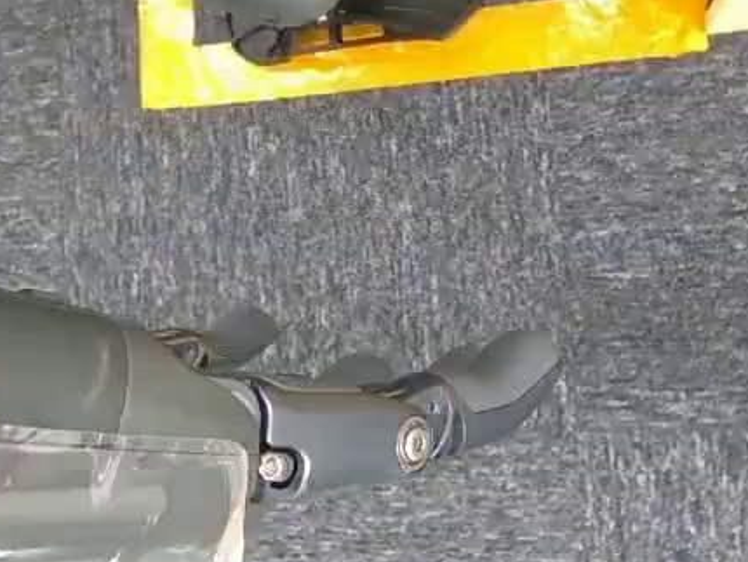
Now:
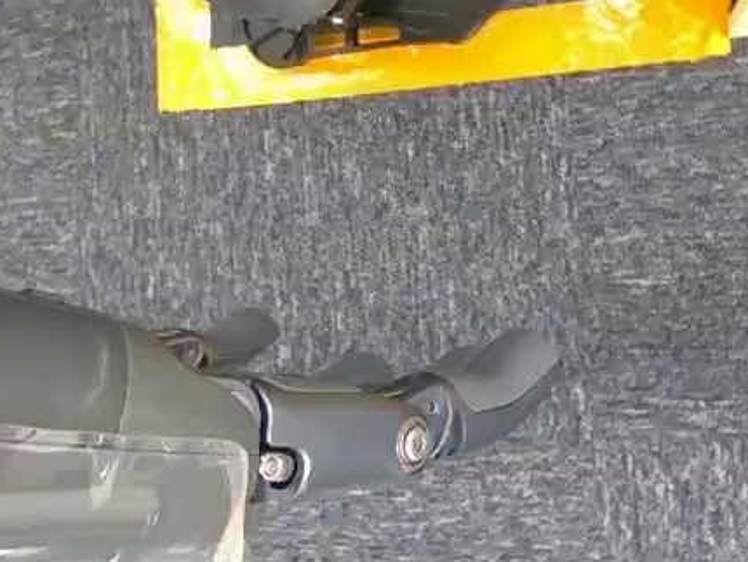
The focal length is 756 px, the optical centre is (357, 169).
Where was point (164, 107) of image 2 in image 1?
[147, 104]
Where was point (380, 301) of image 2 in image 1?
[363, 297]
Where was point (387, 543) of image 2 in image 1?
[372, 537]
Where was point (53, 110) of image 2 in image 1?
[35, 108]
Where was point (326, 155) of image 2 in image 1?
[309, 152]
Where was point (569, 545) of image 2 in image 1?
[552, 536]
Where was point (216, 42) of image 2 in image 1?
[199, 40]
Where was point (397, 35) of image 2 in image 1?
[380, 32]
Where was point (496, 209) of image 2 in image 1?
[479, 205]
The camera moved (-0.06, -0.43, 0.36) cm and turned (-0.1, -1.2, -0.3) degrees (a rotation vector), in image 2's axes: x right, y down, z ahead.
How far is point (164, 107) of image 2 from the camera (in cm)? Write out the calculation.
Match in image 1: (147, 104)
Lens distortion: small
Corrected for the turn = (147, 104) rotated by (0.1, 1.2, 0.3) degrees = (164, 102)
Disparity in y = 102 - 107 = -5 px, too small to triangulate
Depth by eye ≈ 73.9 cm
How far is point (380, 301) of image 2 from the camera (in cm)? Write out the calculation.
Match in image 1: (363, 297)
Lens distortion: small
Corrected for the turn = (363, 297) rotated by (0.1, 1.2, 0.3) degrees = (378, 296)
Disparity in y = 296 - 301 = -5 px, too small to triangulate
Depth by eye ≈ 66.5 cm
